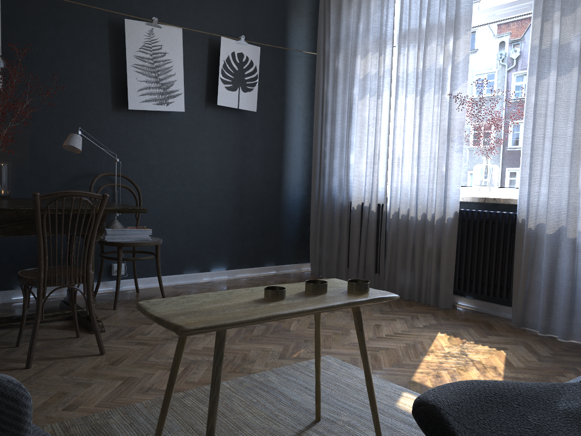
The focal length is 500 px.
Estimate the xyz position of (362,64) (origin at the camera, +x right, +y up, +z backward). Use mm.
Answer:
(620, 1384, -4311)

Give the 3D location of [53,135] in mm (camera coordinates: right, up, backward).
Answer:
(-1687, 645, -3583)

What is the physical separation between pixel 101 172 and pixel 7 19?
1167 mm

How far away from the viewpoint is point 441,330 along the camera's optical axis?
317cm

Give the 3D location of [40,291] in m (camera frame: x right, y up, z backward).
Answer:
(-1.15, -0.30, -2.32)

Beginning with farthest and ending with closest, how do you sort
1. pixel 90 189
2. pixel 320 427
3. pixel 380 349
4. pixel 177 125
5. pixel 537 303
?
1. pixel 177 125
2. pixel 90 189
3. pixel 537 303
4. pixel 380 349
5. pixel 320 427

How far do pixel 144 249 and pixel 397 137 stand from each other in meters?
2.23

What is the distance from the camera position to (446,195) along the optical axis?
3.66 metres

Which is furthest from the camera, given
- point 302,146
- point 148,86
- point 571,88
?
point 302,146

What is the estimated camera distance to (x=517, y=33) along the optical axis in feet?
12.0

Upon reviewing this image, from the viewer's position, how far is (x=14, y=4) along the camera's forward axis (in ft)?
11.0

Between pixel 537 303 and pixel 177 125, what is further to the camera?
pixel 177 125

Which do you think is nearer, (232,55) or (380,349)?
(380,349)

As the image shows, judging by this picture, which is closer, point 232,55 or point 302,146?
point 232,55

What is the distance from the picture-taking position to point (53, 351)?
2.53m

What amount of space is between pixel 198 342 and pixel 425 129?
2.30m

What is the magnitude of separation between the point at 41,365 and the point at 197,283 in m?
2.03

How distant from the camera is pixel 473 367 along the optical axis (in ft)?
8.26

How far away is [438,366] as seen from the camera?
99.1 inches

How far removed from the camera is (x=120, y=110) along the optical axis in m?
3.86

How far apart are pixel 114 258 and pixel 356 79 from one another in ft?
8.36

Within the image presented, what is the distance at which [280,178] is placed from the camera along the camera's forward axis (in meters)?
4.87

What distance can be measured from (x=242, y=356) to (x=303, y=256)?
8.61 ft
